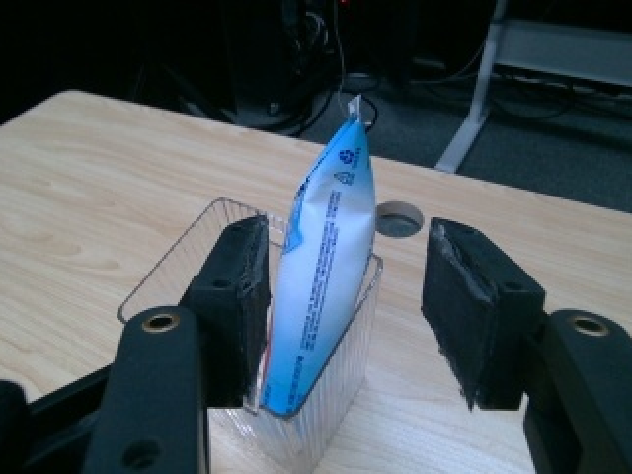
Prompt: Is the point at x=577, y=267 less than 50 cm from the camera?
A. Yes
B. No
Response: A.

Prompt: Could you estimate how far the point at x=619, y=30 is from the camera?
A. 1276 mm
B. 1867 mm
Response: A.

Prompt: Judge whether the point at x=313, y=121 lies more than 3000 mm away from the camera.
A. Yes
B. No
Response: B.

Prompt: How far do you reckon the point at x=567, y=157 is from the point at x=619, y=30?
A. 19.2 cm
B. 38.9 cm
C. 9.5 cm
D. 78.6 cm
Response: B.

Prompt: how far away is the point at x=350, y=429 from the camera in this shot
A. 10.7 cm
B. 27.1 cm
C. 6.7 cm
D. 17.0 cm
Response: B.

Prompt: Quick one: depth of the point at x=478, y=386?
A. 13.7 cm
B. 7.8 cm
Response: B.

